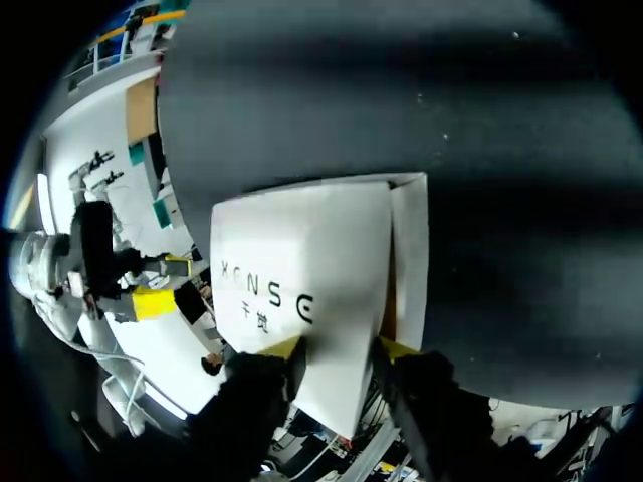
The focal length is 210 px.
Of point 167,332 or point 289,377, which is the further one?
point 167,332

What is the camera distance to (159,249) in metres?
2.058

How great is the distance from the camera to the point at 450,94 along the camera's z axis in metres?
0.066

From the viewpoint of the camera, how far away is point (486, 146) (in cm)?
7.0

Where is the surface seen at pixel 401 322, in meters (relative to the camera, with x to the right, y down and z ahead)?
(0.035, 0.035, 0.106)

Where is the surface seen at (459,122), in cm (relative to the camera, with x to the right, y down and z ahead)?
(5.9, -6.4, 7.2)

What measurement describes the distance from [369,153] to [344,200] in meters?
0.042

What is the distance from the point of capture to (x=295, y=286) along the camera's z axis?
114mm

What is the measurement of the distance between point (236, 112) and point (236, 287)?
175 mm

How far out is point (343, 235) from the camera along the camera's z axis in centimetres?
9.6

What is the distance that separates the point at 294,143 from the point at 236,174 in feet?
0.361

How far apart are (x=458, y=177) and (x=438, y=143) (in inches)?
0.78

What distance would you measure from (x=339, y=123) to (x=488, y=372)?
22.4 cm

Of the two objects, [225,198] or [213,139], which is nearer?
[213,139]

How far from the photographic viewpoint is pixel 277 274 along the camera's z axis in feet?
0.405

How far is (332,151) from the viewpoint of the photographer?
125mm

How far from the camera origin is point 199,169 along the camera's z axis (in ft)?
0.921

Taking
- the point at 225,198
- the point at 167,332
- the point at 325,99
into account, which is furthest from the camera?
the point at 167,332

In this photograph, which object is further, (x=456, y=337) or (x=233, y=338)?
(x=233, y=338)

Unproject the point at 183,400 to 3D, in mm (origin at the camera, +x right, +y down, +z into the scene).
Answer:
(-2503, 2343, 2149)

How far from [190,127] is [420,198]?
37.7 centimetres

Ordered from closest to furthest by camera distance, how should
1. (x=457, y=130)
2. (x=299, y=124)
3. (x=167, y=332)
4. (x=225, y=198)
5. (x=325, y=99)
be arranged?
(x=457, y=130)
(x=325, y=99)
(x=299, y=124)
(x=225, y=198)
(x=167, y=332)

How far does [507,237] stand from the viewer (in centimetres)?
8.3
